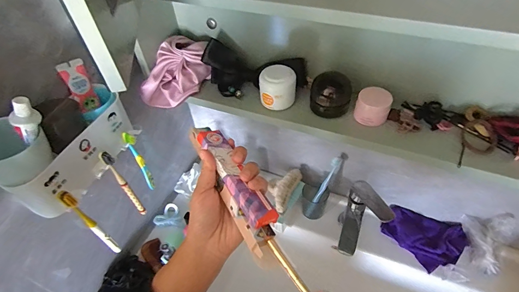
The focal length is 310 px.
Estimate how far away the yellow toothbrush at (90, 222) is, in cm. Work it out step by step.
Edge pixels: (59, 191), (120, 252)
Real span parallel to the image plane ≈ 13.2 cm
Span in the image = √((120 - 59)² + (252 - 191)²) = 86 px
Depth = focal length · real span / span in the image = 310 · 13.2 / 86 = 47.6 cm
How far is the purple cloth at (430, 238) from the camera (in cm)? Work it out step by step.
Edge pixels: (390, 205), (456, 263)
Real span parallel to the image plane ≈ 19.7 cm
Span in the image = √((456 - 390)² + (263 - 205)²) = 88 px
Depth = focal length · real span / span in the image = 310 · 19.7 / 88 = 69.4 cm
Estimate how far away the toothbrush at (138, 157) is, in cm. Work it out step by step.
Edge pixels: (123, 132), (154, 188)
Real span parallel to the image plane ≈ 11.2 cm
Span in the image = √((154 - 123)² + (188 - 132)²) = 64 px
Depth = focal length · real span / span in the image = 310 · 11.2 / 64 = 54.2 cm
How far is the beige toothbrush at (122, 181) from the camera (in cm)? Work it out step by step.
Edge pixels: (101, 151), (146, 212)
Real span parallel to the image plane ≈ 12.6 cm
Span in the image = √((146 - 101)² + (212 - 151)²) = 76 px
Depth = focal length · real span / span in the image = 310 · 12.6 / 76 = 51.4 cm
